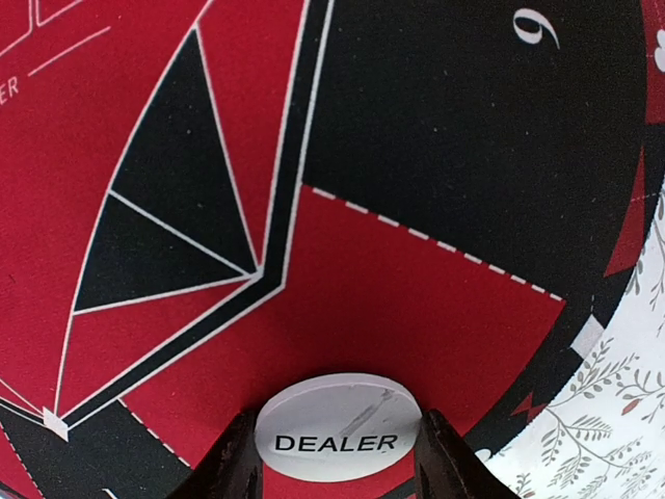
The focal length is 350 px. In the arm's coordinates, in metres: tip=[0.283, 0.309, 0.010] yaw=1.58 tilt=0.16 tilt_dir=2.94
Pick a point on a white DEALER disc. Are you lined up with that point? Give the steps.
White DEALER disc: at (336, 426)
Spot straight below the gripper: (339, 428)
Offset right in the picture ≈ -0.001 m
Offset up in the picture ≈ 0.006 m
Picture right, in the arm's axes = (cos(yaw), sin(yaw)) = (cos(1.58), sin(1.58)) = (-0.009, 1.000)
Picture up, in the arm's axes = (-sin(yaw), cos(yaw)) = (-1.000, -0.009)
Move = offset right × picture right + offset up × picture up = -0.001 × (-0.009, 1.000) + 0.006 × (-1.000, -0.009) = (-0.006, -0.001) m
Target = tip + move = (0.283, 0.309) + (-0.006, -0.001) = (0.277, 0.308) m
Length of the move = √((-0.006)² + (-0.001)²) = 0.006 m
Lined up (within 0.02 m)? 0.006 < 0.02, so yes
